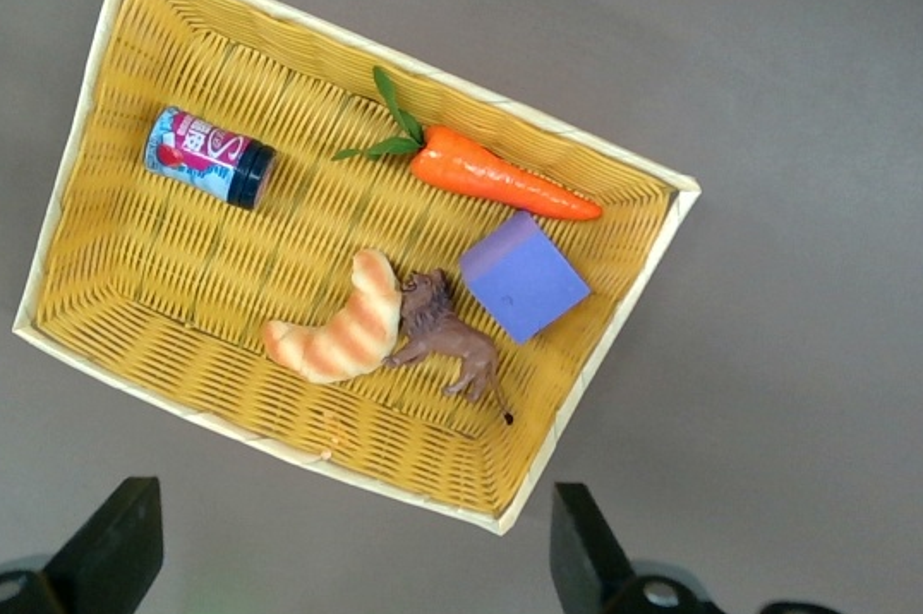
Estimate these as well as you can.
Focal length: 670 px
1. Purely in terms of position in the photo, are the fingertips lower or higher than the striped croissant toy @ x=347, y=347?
Lower
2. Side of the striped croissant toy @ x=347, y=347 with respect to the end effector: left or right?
Left
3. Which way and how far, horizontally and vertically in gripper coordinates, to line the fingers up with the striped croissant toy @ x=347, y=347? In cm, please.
Left by 3.0 cm, down by 4.5 cm
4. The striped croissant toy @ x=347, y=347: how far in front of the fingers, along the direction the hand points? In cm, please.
31.8 cm
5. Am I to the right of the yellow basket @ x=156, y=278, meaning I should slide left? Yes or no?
Yes
